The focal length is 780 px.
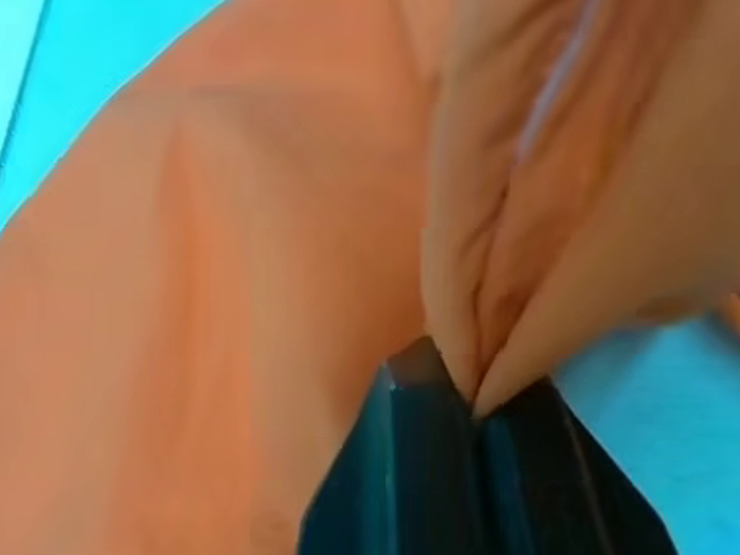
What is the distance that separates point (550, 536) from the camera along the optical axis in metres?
0.06

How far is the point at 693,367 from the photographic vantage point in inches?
6.01

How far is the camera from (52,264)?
159mm

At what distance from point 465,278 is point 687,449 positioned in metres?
0.10

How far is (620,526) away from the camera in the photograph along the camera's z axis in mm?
66

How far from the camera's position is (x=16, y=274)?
0.538 feet

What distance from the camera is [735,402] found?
5.90 inches

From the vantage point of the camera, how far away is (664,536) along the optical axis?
67mm

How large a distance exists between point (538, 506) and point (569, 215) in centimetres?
2.7

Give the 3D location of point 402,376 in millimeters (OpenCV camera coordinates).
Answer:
(3, 9, 72)

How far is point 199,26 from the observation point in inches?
6.05

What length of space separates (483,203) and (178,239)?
0.08 m

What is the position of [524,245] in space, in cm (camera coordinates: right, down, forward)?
(1.4, -0.3, 7.2)

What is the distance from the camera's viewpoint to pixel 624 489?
6.8 centimetres

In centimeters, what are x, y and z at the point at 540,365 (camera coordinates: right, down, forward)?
(1.6, 0.8, 7.2)
